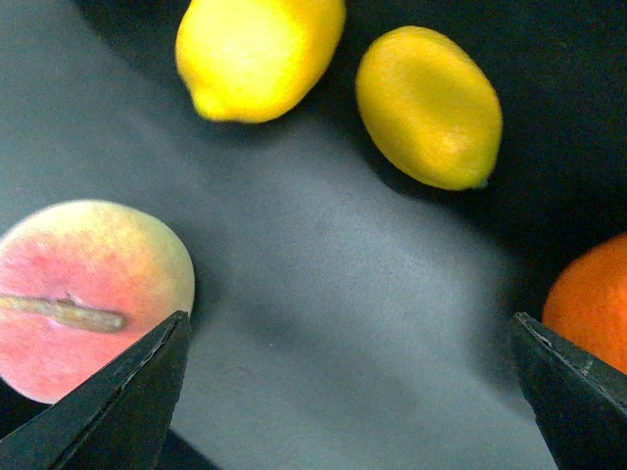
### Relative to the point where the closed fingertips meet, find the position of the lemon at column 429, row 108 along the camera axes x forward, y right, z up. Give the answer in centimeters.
(6.2, 4.1, 7.8)

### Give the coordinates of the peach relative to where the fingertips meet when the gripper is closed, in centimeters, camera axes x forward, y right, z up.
(3.6, -8.4, 1.1)

